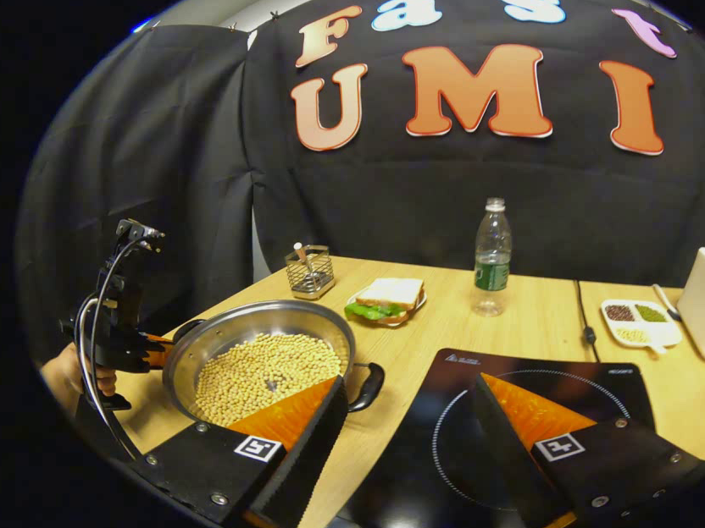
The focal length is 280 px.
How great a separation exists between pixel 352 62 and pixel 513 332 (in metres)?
0.891

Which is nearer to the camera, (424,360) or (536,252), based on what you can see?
(424,360)

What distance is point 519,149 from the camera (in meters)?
0.506

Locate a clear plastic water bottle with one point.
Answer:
[491,257]

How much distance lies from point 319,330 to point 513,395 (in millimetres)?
339

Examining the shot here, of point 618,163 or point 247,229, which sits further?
point 247,229

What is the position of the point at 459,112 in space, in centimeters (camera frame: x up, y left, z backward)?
(42.8, -23.9, -53.5)

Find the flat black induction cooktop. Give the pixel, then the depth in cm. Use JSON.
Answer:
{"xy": [545, 375], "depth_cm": 23.0}

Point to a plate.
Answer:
(418, 310)

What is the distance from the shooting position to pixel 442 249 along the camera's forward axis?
735 mm

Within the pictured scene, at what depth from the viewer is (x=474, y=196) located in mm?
624

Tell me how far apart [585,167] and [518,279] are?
37.0 centimetres

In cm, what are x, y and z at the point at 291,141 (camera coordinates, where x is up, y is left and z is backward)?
(46.4, 22.8, -83.5)

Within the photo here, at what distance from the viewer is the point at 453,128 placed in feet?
1.858

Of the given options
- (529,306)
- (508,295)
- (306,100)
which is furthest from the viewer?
(306,100)

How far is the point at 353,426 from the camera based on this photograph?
0.278 meters

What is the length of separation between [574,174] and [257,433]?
0.741m

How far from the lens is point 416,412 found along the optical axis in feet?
0.775

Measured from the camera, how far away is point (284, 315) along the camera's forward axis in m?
0.437

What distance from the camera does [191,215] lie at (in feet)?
2.589
